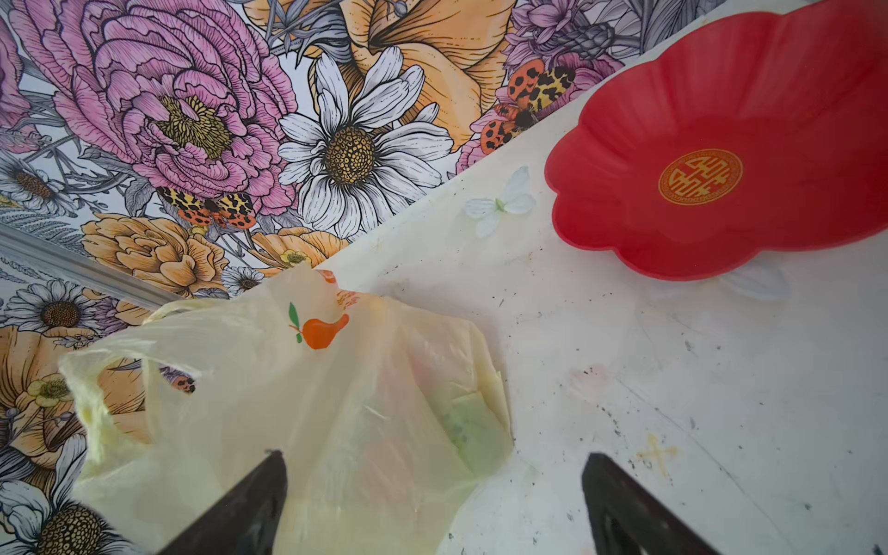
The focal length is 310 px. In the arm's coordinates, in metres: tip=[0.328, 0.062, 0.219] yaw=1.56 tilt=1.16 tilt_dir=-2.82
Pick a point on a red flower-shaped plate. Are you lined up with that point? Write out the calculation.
Red flower-shaped plate: pixel (723, 157)
Where the gripper would land if it went straight down: (597, 496)
Gap right in the picture ≈ 0.176 m
Gap up in the picture ≈ 0.244 m
Picture right, in the arm's axes = (cos(yaw), sin(yaw)) = (cos(1.56), sin(1.56)) = (0.011, 1.000)
Picture up, in the arm's axes = (-sin(yaw), cos(yaw)) = (-1.000, 0.011)
Move = gap right × picture right + gap up × picture up = 0.176 × (0.011, 1.000) + 0.244 × (-1.000, 0.011) = (-0.242, 0.179) m
Goal = tip + move = (0.328, 0.062) + (-0.242, 0.179) = (0.086, 0.241) m
Distance to move = √((-0.242)² + 0.179²) = 0.301 m
Lined up (within 0.02 m)? 0.301 ≥ 0.02, so no
